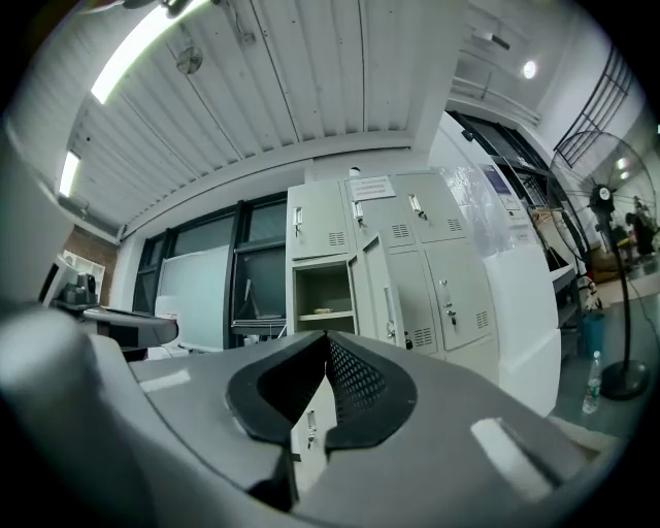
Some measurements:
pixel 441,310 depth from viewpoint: 52.8 centimeters
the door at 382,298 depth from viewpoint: 42.4 centimeters
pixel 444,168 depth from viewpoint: 79.1 centimeters
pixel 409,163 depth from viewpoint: 137.5 centimeters
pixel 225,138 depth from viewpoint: 125.5 centimeters
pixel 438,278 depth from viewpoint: 57.0 centimeters
